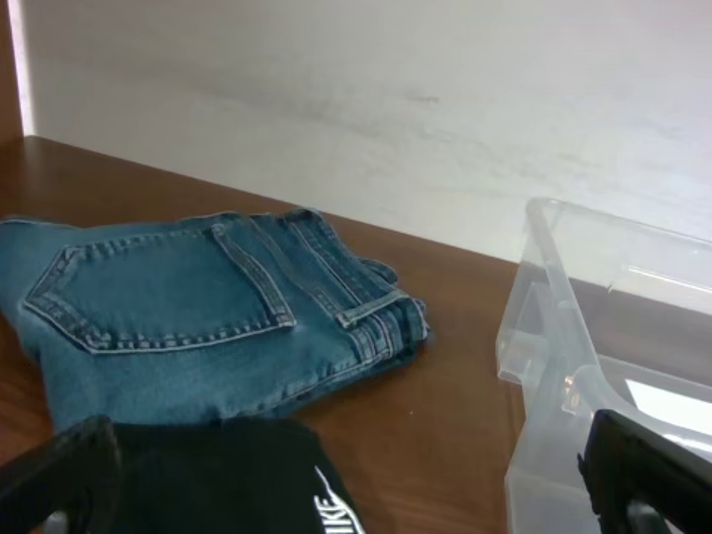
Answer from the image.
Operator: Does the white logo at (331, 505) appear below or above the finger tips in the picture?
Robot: below
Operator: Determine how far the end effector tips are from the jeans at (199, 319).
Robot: 239 mm
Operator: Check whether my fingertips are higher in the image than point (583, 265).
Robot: no
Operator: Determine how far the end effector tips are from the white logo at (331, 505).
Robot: 168 mm
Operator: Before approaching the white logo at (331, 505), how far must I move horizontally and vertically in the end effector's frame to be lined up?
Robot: left 13 mm and down 140 mm
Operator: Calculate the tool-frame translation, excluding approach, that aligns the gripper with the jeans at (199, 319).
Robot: left 102 mm and down 95 mm
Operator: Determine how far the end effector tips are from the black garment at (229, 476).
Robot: 177 mm
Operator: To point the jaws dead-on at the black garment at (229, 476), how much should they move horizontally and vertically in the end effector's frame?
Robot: left 65 mm and down 130 mm
